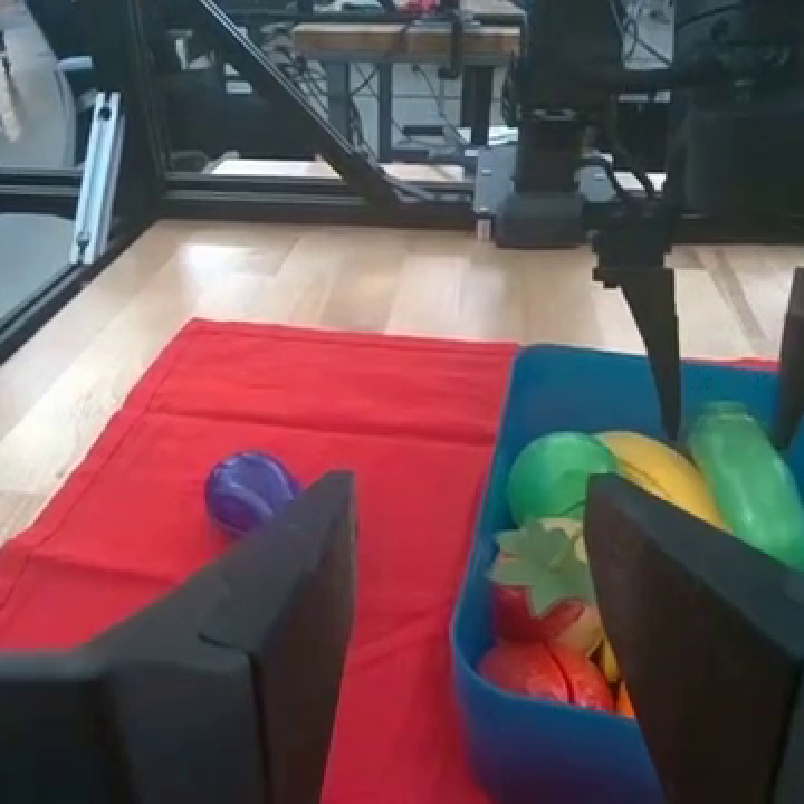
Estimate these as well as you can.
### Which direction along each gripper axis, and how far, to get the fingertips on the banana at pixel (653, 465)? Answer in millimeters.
Right by 98mm; down by 76mm; forward by 174mm.

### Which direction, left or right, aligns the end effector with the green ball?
Right.

